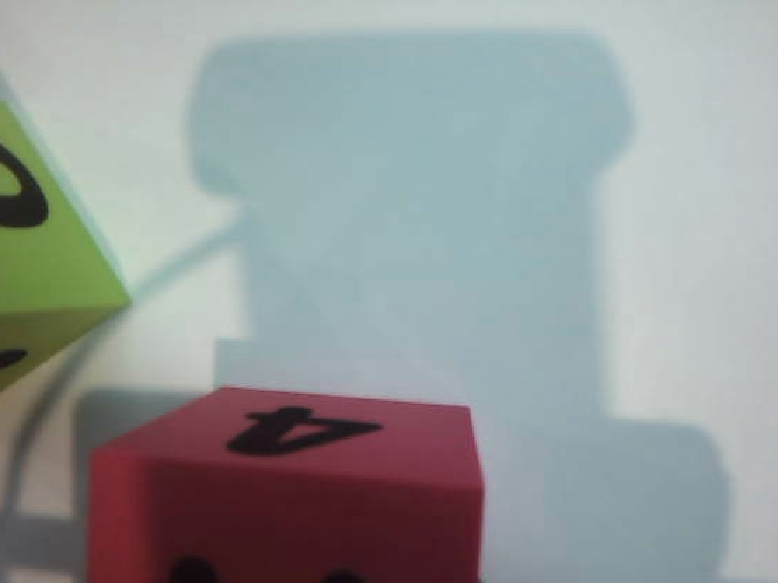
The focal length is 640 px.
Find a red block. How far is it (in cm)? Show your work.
Position in the image: (278, 531)
Endpoints: (89, 530), (480, 530)
Span in the image = 480 − 89 = 391 px
Real span ≈ 4.8 cm
Depth = focal length × real span / span in the image = 640 × 4.8 / 391 = 7.9 cm
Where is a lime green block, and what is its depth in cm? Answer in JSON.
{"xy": [3, 276], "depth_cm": 9.8}
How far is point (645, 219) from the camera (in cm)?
11.3
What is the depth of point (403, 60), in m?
0.117
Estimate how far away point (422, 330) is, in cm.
12.1
